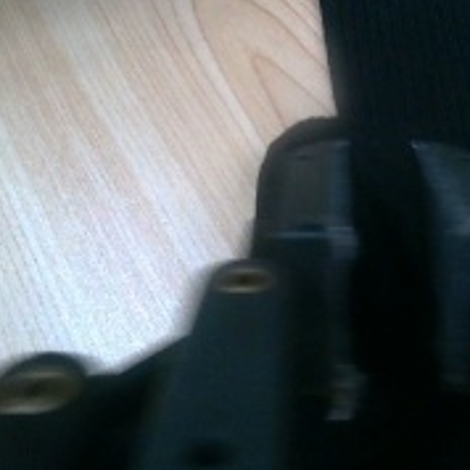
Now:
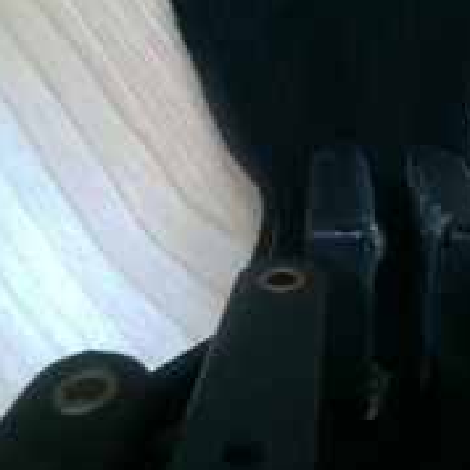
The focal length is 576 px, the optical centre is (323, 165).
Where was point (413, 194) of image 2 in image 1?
on the gripper
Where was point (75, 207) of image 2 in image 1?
out of view
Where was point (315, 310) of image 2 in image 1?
on the gripper
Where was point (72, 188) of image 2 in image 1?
out of view
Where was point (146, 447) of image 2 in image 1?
on the gripper
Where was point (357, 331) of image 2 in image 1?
on the gripper
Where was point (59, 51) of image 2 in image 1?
out of view
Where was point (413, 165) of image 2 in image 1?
on the gripper
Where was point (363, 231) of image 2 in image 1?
on the gripper
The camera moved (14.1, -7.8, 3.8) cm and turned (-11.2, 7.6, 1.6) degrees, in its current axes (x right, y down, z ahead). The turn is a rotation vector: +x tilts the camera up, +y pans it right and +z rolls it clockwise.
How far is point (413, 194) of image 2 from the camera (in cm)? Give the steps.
Same point in image 1: it moves with the camera, so can't triangulate
Depth by eye ≈ 8.9 cm
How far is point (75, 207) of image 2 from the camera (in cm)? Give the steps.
Same point in image 1: out of view, so can't triangulate
Depth by eye ≈ 11.7 cm
